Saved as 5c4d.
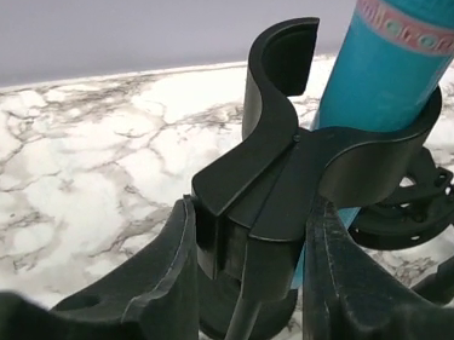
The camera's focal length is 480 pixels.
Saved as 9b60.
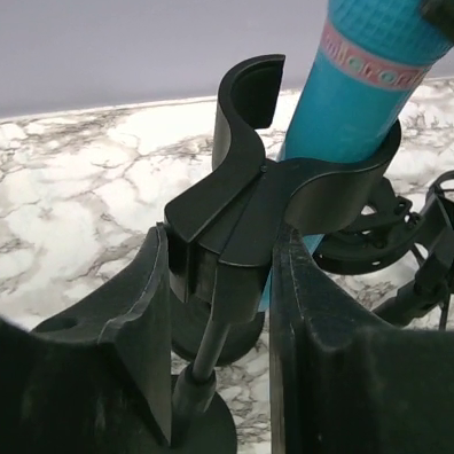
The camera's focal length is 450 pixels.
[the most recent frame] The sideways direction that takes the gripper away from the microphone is left.
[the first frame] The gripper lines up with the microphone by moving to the right.
